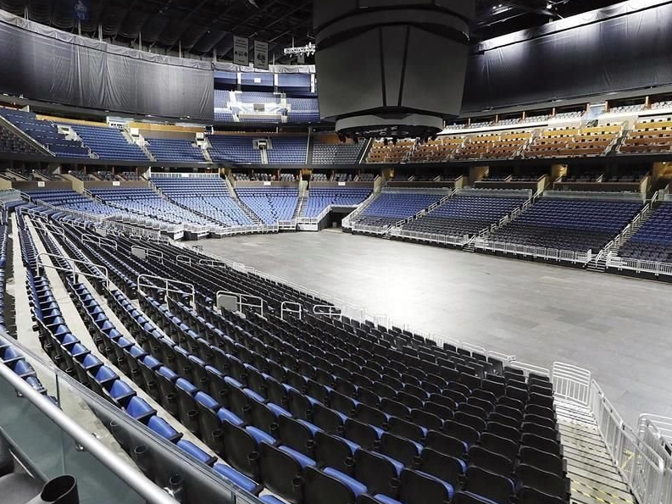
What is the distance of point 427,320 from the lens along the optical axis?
12.6 metres

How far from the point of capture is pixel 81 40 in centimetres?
2942

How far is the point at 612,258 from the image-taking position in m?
19.7

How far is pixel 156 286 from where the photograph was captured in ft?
35.4

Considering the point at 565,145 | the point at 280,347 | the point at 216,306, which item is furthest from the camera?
the point at 565,145

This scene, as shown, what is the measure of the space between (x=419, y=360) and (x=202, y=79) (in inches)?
1444

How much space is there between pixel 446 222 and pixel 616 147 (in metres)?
11.0

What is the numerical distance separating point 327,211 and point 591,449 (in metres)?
32.1

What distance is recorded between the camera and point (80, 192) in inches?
1168

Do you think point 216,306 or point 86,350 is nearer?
point 86,350

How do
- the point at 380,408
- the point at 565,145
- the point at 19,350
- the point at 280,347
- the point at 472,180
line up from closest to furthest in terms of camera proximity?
1. the point at 19,350
2. the point at 380,408
3. the point at 280,347
4. the point at 565,145
5. the point at 472,180

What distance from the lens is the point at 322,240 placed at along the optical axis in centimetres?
2920

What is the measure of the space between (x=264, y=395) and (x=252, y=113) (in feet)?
136

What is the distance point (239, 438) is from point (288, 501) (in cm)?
71

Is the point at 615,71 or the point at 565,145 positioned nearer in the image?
the point at 615,71

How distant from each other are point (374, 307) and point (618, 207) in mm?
18806

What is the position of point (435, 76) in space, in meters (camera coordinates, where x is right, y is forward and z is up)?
(2.05, 8.37, 3.62)

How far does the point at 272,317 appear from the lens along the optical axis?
10.8m

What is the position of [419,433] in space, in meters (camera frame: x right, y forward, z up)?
(1.02, 5.02, -2.23)

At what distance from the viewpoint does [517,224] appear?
1027 inches

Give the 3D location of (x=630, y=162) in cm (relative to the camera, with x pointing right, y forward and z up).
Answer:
(1757, 2472, 537)

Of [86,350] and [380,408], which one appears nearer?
[86,350]

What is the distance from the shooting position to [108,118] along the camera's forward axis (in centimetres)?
3787
